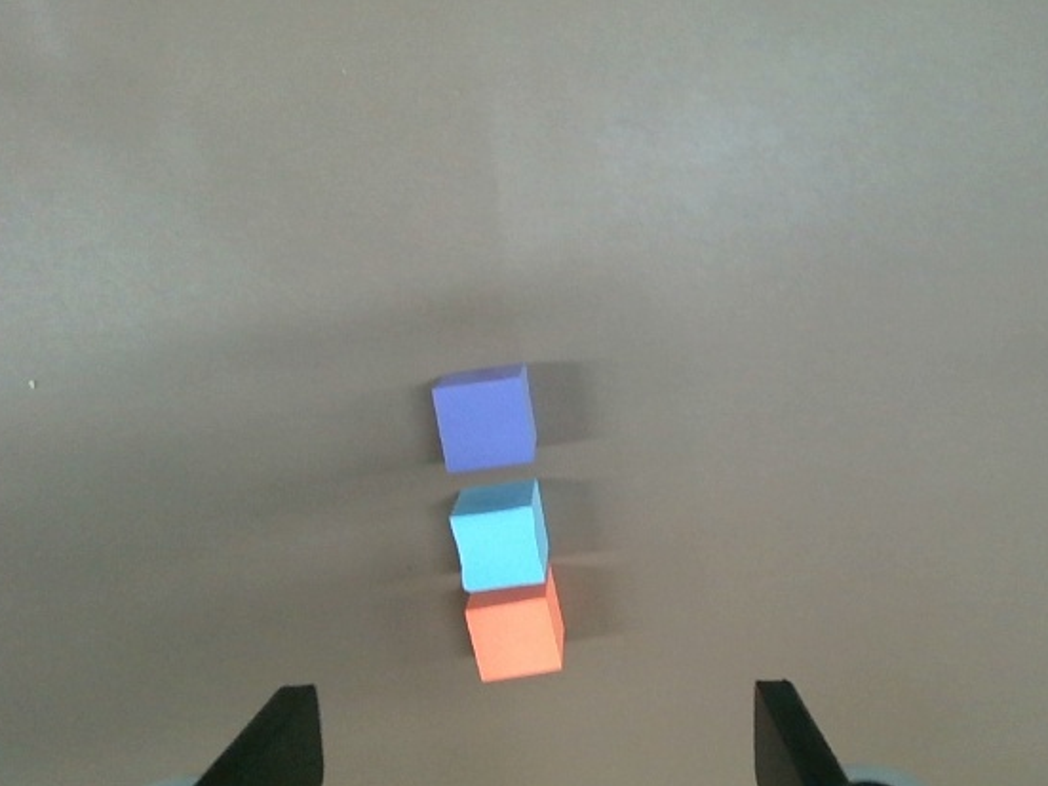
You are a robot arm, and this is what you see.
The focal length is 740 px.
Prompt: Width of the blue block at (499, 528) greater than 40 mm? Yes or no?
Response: Yes.

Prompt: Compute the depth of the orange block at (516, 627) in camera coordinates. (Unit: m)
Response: Approximately 0.548 m.

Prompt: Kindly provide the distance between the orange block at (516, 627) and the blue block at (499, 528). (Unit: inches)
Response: Approximately 3.1 in.

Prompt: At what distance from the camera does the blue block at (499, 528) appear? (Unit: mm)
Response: Approximately 529 mm.

